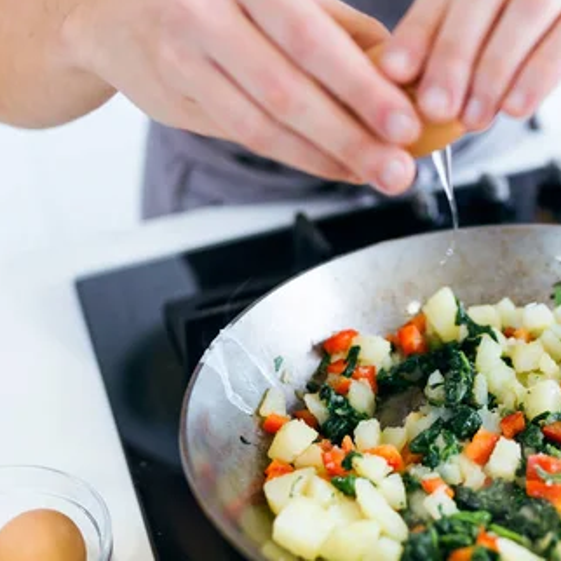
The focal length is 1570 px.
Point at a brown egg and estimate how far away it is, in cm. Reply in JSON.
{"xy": [429, 129], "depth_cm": 59.0}
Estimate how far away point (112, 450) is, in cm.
70.3
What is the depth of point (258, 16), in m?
0.563
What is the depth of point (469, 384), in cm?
68.8
